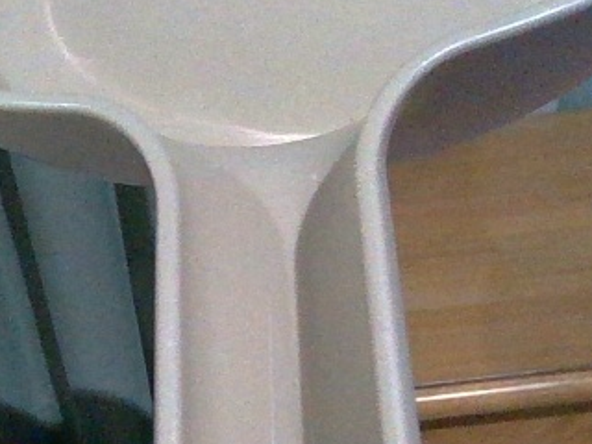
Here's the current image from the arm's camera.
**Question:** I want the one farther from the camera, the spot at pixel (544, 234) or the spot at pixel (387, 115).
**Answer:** The spot at pixel (544, 234)

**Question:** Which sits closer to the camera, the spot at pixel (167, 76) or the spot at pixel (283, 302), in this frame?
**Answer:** The spot at pixel (283, 302)

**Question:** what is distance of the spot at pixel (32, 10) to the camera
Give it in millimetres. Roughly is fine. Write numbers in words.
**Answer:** One hundred ninety-one millimetres

